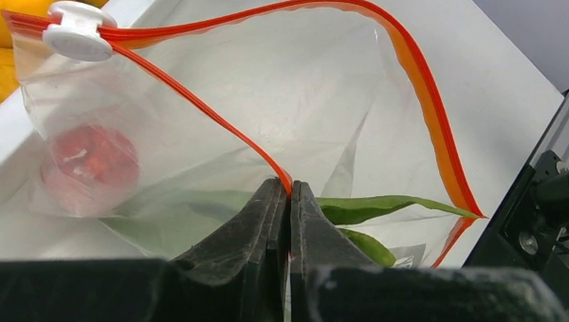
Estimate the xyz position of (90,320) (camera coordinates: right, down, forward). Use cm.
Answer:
(-1.5, 1.2, 3.2)

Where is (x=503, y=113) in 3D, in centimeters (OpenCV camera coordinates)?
(33.5, -7.3, 61.0)

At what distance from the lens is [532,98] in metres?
0.655

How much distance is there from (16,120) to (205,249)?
0.186 m

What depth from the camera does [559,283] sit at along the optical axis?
1.681ft

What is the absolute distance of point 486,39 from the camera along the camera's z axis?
2.212 ft

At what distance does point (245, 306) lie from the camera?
59 mm

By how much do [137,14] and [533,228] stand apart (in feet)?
1.740

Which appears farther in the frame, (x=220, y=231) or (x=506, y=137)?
(x=506, y=137)

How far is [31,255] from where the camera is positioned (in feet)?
1.069

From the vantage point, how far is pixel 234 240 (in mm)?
91

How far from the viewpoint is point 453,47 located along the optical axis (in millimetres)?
629

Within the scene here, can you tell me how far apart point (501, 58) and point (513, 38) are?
10.2cm

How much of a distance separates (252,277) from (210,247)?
0.065ft

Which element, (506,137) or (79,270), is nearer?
(79,270)

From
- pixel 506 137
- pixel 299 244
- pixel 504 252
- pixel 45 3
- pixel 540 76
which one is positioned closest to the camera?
pixel 299 244

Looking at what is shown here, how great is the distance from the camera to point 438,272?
3.3 centimetres

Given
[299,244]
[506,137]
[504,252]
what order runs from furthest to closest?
[506,137]
[504,252]
[299,244]

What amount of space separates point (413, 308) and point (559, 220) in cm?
61.2

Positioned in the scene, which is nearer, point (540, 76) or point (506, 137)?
point (506, 137)

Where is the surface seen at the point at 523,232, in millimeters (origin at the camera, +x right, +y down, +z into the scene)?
(310, 93, 520)

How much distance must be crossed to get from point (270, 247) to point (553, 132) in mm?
702

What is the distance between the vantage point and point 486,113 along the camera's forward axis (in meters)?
0.595
